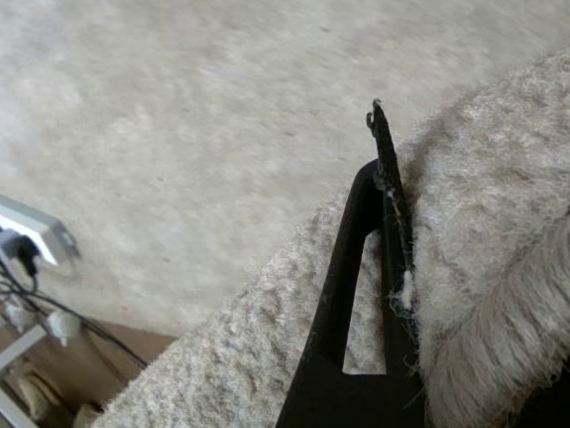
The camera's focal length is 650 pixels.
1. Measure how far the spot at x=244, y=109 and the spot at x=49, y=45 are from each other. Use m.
0.243 m
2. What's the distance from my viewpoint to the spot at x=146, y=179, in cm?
63.8 cm
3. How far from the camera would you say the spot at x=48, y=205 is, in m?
0.878 m
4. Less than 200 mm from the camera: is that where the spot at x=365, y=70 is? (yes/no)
no
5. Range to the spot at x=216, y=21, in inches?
17.0 in
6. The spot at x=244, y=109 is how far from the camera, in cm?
46.7 cm
